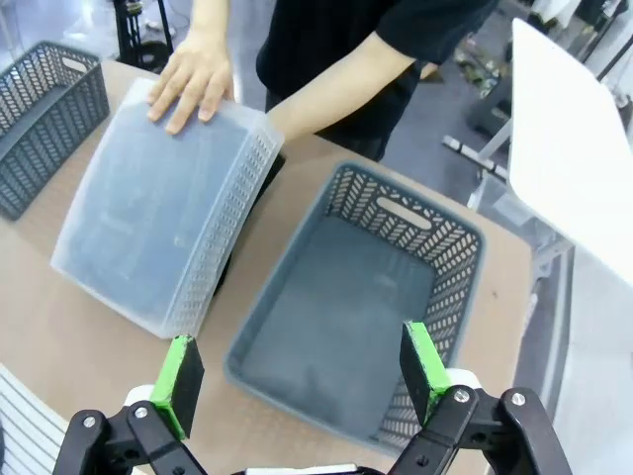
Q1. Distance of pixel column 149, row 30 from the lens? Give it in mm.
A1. 1945 millimetres

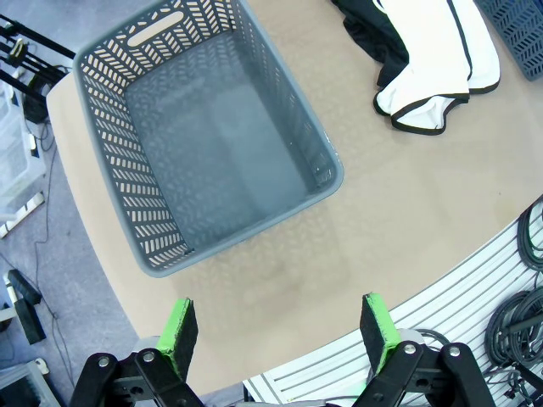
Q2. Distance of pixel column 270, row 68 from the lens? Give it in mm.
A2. 330 millimetres

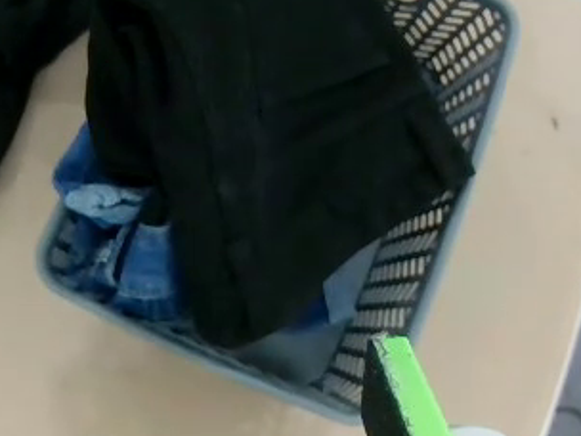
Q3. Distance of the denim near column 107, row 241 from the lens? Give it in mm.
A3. 396 millimetres

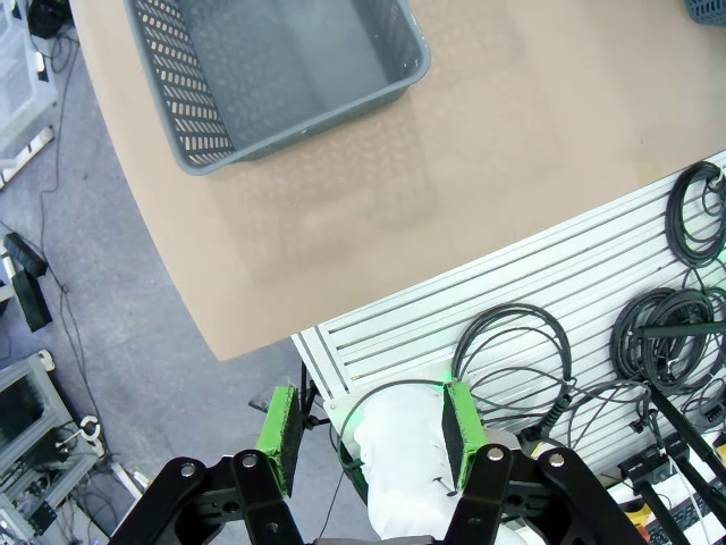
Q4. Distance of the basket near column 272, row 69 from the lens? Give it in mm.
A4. 401 millimetres

